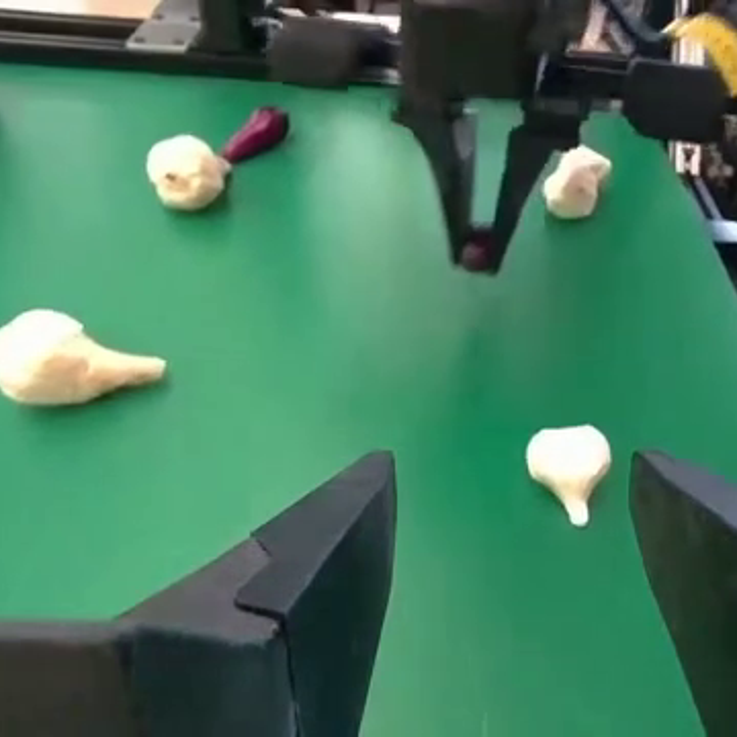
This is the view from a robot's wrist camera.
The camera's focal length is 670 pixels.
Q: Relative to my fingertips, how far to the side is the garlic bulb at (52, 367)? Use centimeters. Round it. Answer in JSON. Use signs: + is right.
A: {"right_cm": -19}
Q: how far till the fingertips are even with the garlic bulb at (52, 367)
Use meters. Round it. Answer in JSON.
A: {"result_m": 0.17}
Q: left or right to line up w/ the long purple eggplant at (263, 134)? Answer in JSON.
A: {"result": "left"}
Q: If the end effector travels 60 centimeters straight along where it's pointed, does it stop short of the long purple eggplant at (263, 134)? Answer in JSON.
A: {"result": false}
